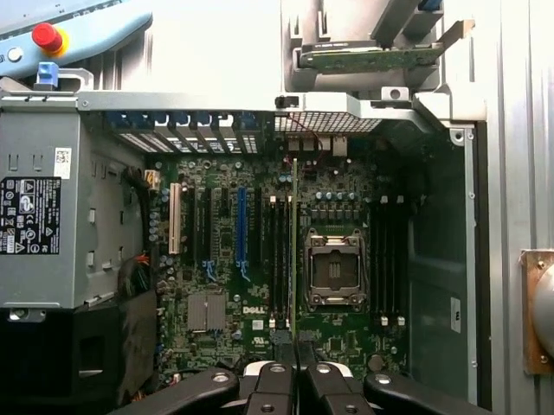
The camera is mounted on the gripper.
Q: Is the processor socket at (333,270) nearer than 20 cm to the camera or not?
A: no
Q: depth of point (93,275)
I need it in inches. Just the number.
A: 12.2
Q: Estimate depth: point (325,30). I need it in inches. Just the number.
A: 17.2
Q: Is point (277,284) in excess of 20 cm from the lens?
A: yes
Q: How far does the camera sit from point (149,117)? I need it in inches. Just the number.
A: 12.6
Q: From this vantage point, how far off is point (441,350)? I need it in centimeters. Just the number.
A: 34.3
